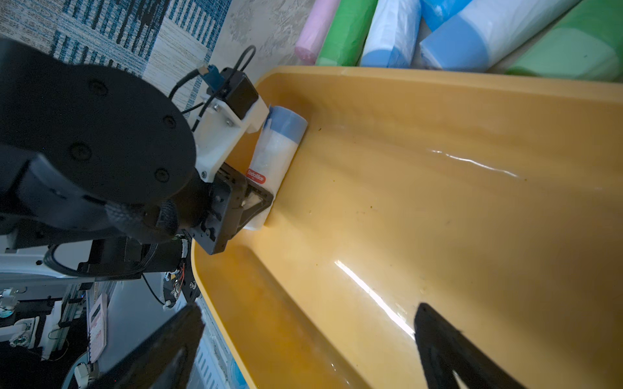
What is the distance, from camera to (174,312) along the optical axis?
0.410m

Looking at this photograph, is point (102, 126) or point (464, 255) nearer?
point (102, 126)

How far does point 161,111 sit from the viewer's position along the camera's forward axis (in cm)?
10.7

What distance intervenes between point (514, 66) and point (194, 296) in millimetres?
470

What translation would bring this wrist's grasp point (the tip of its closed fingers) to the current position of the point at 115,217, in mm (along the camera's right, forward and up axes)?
(-88, 4, 40)

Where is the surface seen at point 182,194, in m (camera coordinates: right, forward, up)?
(-0.101, 0.176, -0.001)

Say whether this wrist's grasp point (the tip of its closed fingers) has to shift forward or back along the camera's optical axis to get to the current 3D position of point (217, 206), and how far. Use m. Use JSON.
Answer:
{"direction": "forward", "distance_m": 0.095}

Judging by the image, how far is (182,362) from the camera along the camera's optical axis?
0.271ft

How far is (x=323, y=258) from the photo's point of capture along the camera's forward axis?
0.238m

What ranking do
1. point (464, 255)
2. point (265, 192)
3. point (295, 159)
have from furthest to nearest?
point (295, 159) > point (265, 192) > point (464, 255)

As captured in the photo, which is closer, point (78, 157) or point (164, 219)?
point (78, 157)

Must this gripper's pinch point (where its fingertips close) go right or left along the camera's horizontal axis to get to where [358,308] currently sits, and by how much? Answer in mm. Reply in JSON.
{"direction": "right", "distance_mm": 48}

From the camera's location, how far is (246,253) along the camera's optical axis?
0.310m

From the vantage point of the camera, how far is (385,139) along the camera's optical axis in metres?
0.220

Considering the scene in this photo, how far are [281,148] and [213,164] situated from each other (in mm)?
95

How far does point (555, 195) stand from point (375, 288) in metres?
0.140

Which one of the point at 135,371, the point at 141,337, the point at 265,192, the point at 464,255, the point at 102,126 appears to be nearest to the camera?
the point at 135,371

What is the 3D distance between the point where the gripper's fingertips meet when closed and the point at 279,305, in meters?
0.174

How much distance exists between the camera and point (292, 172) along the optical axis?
0.953 feet

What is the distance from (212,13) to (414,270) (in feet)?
2.452

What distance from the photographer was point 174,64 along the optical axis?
22.82 inches

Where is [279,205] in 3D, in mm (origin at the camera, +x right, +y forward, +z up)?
(-37, 294, -15)

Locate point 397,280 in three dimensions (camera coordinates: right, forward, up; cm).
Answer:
(7.9, 18.9, -7.1)

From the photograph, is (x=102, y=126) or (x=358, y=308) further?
(x=358, y=308)

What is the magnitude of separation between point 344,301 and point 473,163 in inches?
6.28

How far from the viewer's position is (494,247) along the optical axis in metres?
0.155
